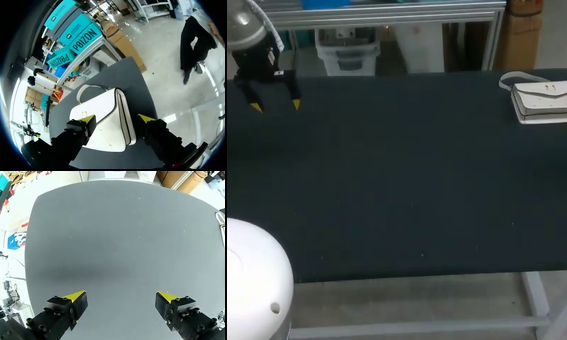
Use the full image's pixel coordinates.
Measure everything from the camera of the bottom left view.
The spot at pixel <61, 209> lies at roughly 0.281 meters from the camera.
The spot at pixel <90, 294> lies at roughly 0.260 meters from the camera.
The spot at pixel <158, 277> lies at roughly 0.270 meters from the camera.
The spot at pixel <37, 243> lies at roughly 0.268 meters from the camera.
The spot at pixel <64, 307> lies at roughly 0.066 meters from the camera.
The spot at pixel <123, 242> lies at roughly 0.276 meters from the camera.
